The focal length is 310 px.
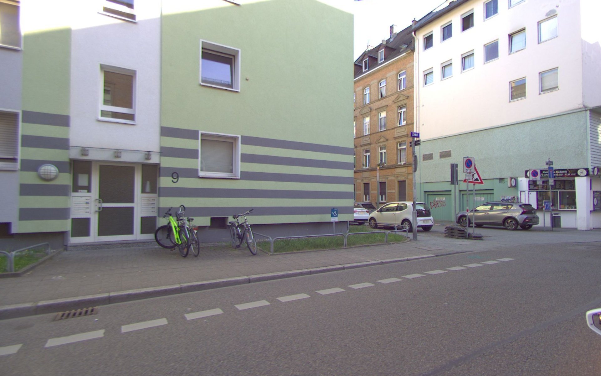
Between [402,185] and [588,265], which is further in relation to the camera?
[402,185]

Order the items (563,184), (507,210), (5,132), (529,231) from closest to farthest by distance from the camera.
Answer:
(5,132) < (529,231) < (507,210) < (563,184)

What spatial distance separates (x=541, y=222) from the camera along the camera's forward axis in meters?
16.0

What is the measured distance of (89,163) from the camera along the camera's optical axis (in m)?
8.32

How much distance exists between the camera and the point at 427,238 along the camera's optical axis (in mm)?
11438

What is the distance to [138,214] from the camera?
888cm

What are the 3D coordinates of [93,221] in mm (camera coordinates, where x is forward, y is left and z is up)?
(8325, 5664, -801)

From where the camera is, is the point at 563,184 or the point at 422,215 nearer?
the point at 422,215

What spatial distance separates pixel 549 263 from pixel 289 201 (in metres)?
7.31

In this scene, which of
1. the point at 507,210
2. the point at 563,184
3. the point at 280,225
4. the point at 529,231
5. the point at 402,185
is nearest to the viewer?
the point at 280,225

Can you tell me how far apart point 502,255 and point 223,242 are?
7769 millimetres

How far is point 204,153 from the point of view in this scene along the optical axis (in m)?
9.83

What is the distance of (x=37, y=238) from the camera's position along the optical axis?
7.53 metres

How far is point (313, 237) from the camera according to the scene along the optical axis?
9.79 metres

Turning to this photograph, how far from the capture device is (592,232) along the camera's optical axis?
13806 mm

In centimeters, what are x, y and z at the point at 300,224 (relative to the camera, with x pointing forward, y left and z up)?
(1130, 11, -120)

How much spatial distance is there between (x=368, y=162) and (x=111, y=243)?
26.2 meters

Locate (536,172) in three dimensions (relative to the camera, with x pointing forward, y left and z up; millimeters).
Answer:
(18465, -14029, 1036)

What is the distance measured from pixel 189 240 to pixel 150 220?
2108 mm

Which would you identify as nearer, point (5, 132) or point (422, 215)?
point (5, 132)

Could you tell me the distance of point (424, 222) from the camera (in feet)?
50.2

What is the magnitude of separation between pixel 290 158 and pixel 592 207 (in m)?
19.1

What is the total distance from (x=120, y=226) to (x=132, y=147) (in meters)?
2.16
